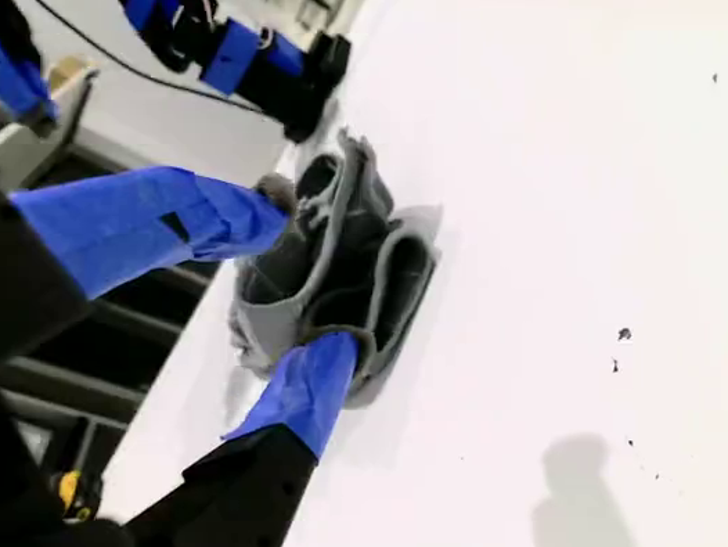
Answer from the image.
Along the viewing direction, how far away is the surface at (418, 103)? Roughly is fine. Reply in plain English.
The surface at (418, 103) is at a depth of 36 centimetres.
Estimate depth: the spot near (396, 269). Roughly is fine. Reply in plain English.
The spot near (396, 269) appears at a camera distance of 27 centimetres.
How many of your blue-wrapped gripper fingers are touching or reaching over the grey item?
Two blue-wrapped fingers are at the grey item.
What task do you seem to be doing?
Handling or folding grey fabric
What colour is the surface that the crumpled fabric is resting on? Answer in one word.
White
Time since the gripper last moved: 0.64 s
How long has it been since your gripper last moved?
It has been 0.64 s since my gripper last moved.
